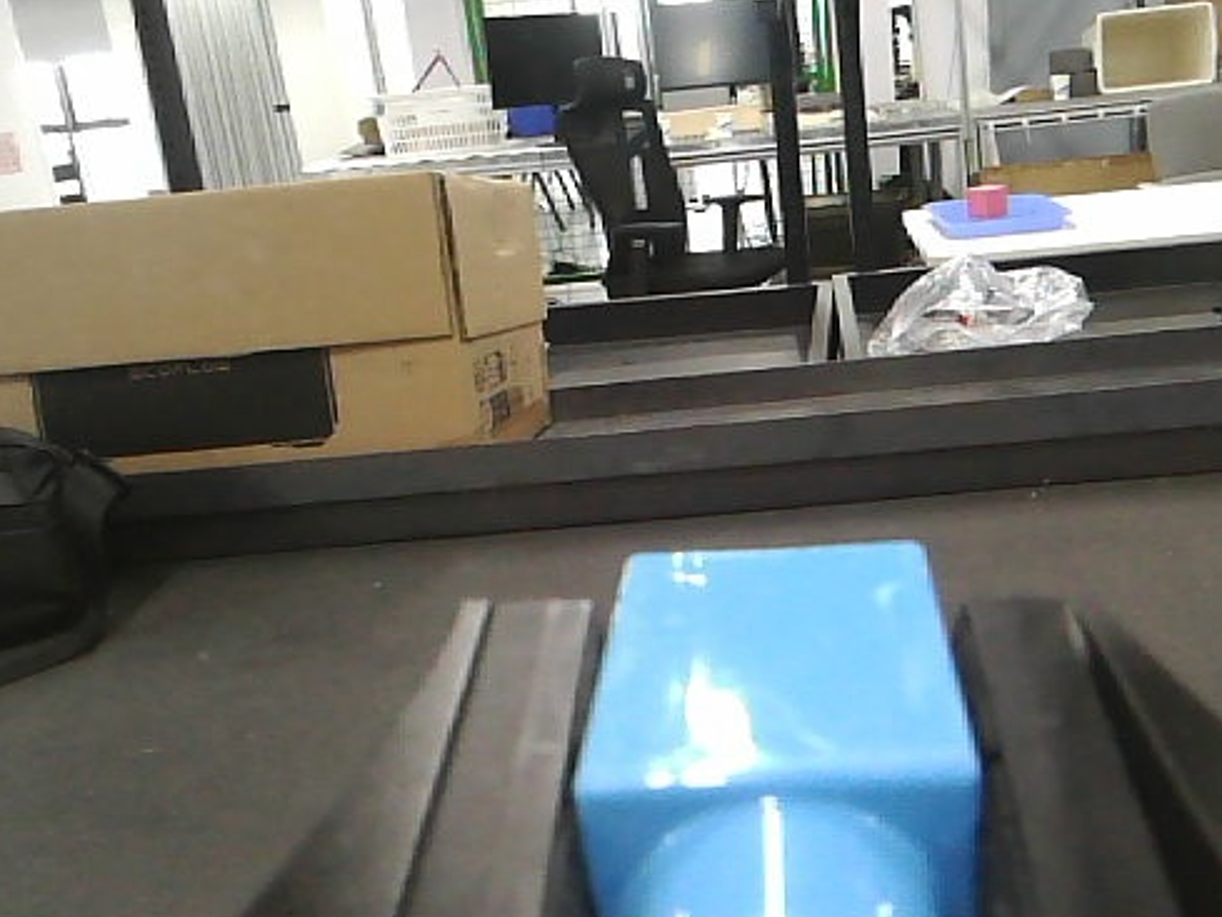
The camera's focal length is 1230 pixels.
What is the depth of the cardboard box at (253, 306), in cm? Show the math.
Physical size ≈ 21.0 cm
Edge pixels: (243, 191), (268, 457)
Apparent size = sqrt((268 - 243)^2 + (457 - 191)^2) = 267 px
Depth = focal length * physical size / apparent size = 1230 * 21.0 / 267 = 96.7 cm
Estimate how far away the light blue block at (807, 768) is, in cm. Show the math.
Physical size ≈ 2.7 cm
Edge pixels: (578, 768), (978, 768)
Apparent size = 978 - 578 = 400 px
Depth = focal length * physical size / apparent size = 1230 * 2.7 / 400 = 8.3 cm
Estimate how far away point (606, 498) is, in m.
0.96
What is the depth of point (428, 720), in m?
0.09
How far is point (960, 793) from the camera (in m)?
0.08
